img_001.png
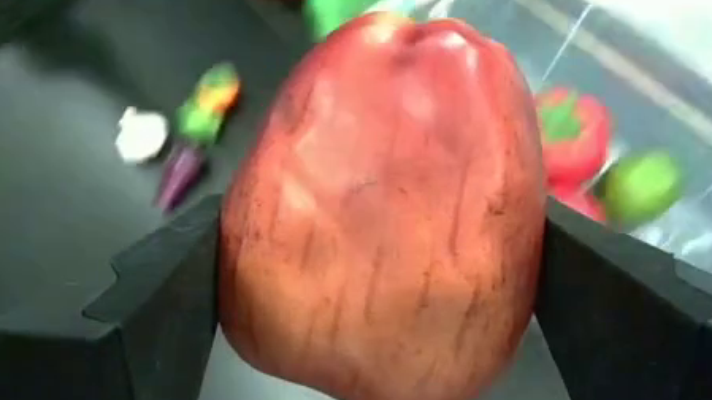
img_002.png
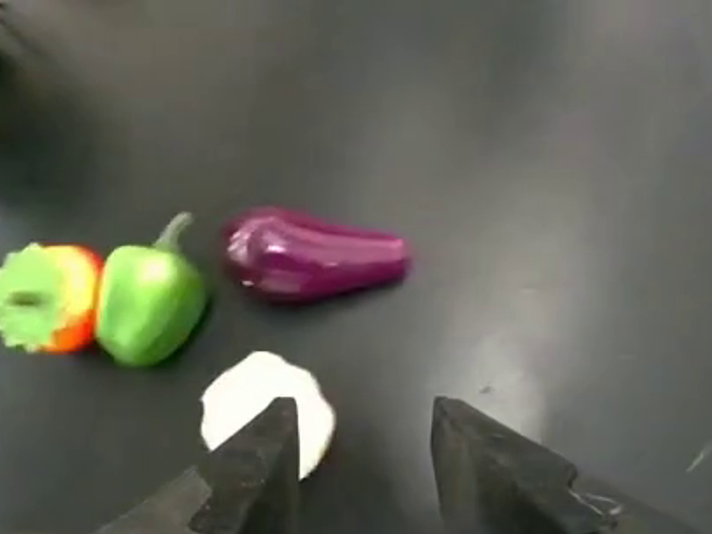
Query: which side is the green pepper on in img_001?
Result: Right.
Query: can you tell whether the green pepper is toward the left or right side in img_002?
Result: Left.
